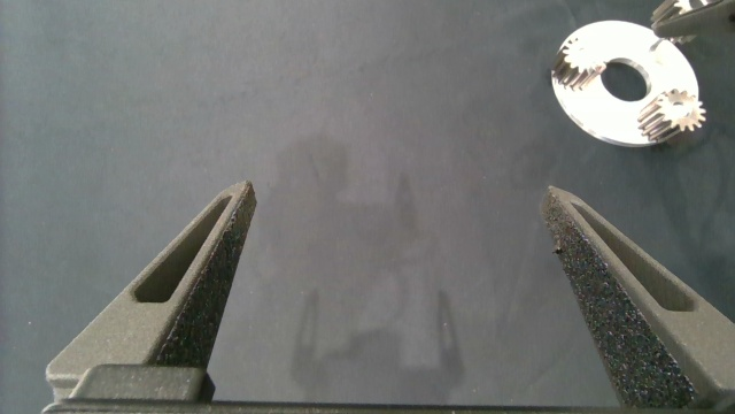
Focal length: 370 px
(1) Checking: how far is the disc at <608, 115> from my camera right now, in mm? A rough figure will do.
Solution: roughly 341 mm
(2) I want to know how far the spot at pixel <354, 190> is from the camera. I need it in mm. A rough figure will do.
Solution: roughly 323 mm
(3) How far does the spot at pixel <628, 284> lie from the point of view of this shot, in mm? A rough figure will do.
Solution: roughly 83 mm
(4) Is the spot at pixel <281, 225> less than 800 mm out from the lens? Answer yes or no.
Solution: yes
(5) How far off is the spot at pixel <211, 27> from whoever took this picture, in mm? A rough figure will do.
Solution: roughly 368 mm
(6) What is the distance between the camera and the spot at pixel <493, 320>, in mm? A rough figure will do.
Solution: roughly 295 mm
